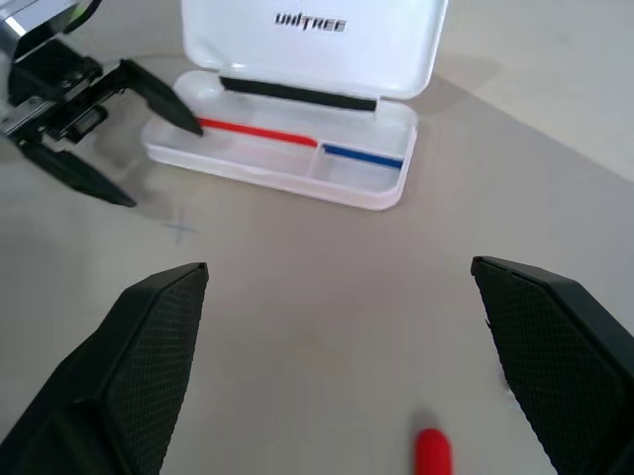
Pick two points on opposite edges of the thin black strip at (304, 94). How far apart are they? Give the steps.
Real size ≈ 13.0 cm
Edge pixels: (221, 82), (376, 106)
Apparent size = sqrt((376 - 221)^2 + (106 - 82)^2) = 157 px
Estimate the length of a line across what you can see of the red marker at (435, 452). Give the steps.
Real size ≈ 1.7 cm
Edge pixels: (415, 452), (451, 452)
Apparent size = 451 - 415 = 36 px
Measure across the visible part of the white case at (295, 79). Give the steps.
Real size ≈ 18.1 cm
Edge pixels: (187, 54), (403, 104)
Apparent size = sqrt((403 - 187)^2 + (104 - 54)^2) = 222 px
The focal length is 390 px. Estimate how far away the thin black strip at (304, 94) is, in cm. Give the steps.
Distance = focal length * real size / apparent size = 390 * 13.0 / 157 = 32.3 cm
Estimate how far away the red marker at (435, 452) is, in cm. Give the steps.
Distance = focal length * real size / apparent size = 390 * 1.7 / 36 = 18.4 cm
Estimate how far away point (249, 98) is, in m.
0.324
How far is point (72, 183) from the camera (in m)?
0.251
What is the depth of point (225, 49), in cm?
31.3
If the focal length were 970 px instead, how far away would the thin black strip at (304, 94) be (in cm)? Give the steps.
Distance = focal length * real size / apparent size = 970 * 13.0 / 157 = 80.3 cm
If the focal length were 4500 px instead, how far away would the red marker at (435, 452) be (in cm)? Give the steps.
Distance = focal length * real size / apparent size = 4500 * 1.7 / 36 = 212.5 cm
